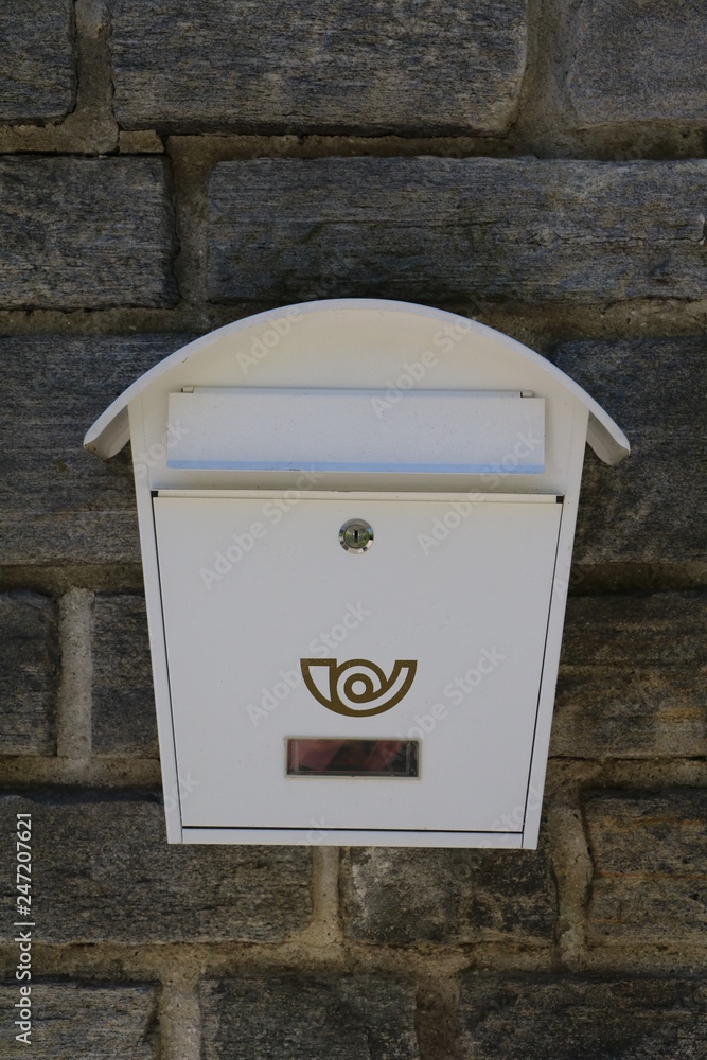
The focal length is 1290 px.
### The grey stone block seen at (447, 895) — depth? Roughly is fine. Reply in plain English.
Roughly 1049 millimetres.

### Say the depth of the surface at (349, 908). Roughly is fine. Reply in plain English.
Roughly 1053 millimetres from the viewpoint.

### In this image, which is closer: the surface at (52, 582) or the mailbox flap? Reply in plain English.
Closer: the mailbox flap

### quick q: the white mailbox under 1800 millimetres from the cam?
yes

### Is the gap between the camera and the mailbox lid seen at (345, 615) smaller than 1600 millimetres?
yes

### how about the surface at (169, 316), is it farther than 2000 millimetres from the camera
no

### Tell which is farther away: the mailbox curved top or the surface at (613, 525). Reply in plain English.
The surface at (613, 525) is farther.

